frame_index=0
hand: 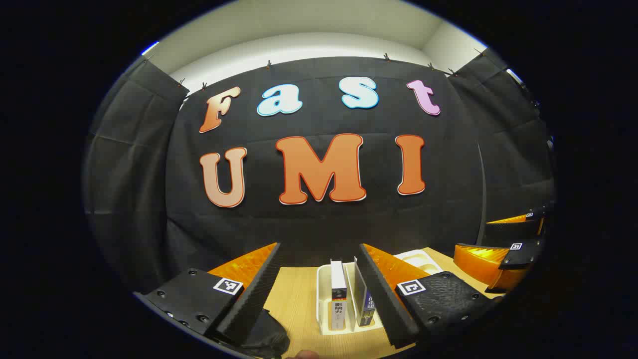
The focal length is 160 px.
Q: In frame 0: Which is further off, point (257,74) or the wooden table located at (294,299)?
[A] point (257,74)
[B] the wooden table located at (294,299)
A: A
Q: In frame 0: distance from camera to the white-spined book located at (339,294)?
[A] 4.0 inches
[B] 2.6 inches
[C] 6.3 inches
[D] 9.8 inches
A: D
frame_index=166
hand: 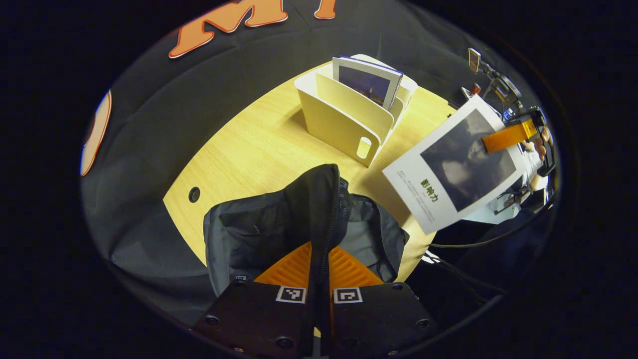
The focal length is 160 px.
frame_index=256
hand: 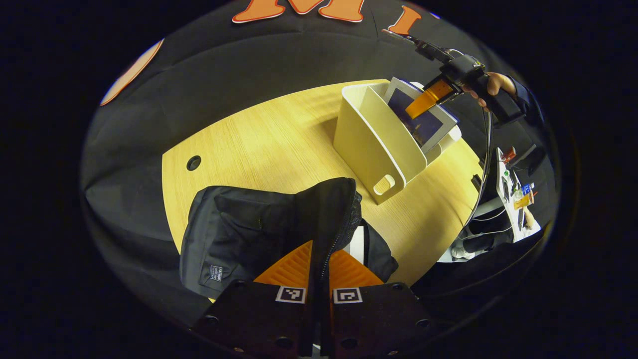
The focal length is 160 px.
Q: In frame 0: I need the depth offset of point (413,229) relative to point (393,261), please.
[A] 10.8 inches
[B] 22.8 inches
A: B
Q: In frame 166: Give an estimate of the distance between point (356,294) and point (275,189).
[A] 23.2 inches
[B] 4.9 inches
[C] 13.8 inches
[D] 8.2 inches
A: C
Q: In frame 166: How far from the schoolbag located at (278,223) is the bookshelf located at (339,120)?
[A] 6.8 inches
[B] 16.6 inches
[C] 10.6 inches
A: C
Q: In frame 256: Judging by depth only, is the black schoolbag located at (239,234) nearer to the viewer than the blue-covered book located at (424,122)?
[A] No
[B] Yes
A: A
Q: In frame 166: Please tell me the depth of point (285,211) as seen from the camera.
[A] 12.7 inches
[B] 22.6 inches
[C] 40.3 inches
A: A
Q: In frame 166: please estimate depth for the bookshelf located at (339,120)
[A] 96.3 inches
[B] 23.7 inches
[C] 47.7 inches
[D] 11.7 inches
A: D
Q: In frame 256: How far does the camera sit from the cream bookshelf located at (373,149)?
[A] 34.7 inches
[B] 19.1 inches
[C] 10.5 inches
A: C
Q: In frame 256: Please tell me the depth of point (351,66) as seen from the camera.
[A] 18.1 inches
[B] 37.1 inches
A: A
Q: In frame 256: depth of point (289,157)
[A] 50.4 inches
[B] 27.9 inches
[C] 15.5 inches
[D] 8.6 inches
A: C
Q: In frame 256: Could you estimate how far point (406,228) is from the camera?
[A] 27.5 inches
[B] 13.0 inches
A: B
